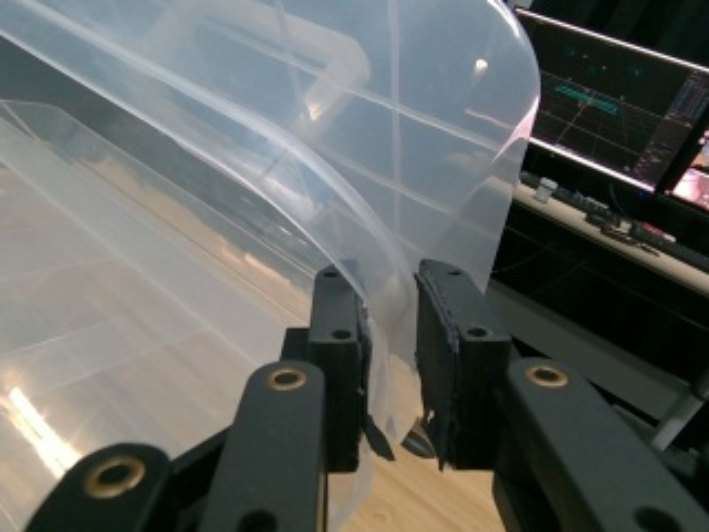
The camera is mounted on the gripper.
From the viewpoint of this photo, the spot at pixel column 583, row 56 is 144cm away.
Between the spot at pixel column 628, row 313 and the spot at pixel column 563, row 404, the one that comes first in depth is the spot at pixel column 563, row 404.
The vector from the spot at pixel column 501, row 300 to the spot at pixel column 563, row 404 has a length of 168cm.
Seen from the camera, the spot at pixel column 530, row 289 lies at a depth of 186cm.
As for the spot at pixel column 282, row 382 and the spot at pixel column 663, row 27, the farther away is the spot at pixel column 663, row 27.
The estimated depth of the spot at pixel column 501, row 300 from the camera is 167cm.
